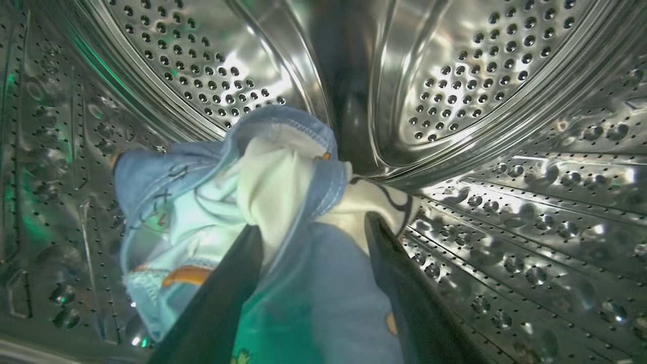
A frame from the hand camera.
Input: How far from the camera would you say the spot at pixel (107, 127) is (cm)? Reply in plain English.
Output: I'd say 24.6 cm.
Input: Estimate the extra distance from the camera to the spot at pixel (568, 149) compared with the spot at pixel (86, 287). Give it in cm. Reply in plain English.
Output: 4.4 cm farther.
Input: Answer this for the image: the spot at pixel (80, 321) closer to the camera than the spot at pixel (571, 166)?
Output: yes
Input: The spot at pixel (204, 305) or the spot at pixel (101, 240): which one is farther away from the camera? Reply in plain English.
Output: The farther one is the spot at pixel (101, 240).
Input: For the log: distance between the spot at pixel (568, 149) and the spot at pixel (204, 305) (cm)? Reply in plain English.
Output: About 31.0 cm.
